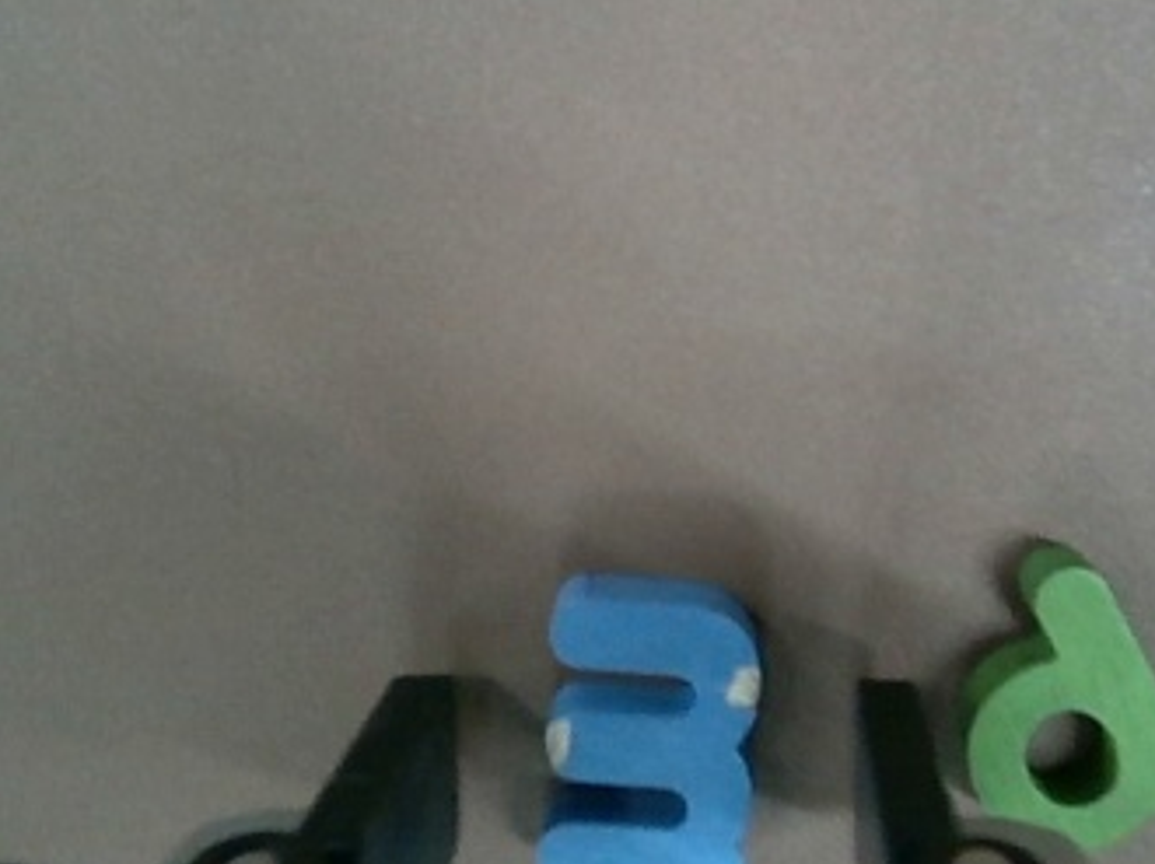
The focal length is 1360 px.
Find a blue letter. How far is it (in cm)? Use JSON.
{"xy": [649, 739], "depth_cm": 15.1}
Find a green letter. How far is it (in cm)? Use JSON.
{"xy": [1079, 708], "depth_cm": 15.2}
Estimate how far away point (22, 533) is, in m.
0.15
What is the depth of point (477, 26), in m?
0.15
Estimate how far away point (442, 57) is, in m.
0.15
